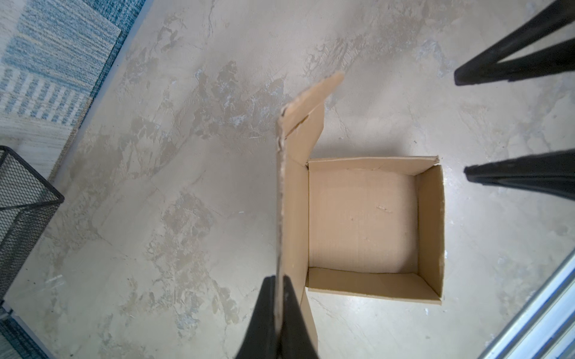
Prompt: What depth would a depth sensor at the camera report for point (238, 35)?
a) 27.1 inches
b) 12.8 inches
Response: b)

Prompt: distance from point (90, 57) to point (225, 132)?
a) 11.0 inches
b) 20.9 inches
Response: a)

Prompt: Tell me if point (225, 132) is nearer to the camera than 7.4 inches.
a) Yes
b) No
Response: b)

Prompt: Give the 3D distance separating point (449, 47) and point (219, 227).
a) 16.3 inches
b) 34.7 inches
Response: a)

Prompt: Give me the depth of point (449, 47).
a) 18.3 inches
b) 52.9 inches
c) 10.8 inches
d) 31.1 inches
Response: c)

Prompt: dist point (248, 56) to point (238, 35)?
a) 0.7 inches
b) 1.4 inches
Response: b)

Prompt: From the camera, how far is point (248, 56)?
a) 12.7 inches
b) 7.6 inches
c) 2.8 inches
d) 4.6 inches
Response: a)

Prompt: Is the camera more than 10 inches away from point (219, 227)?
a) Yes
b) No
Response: a)

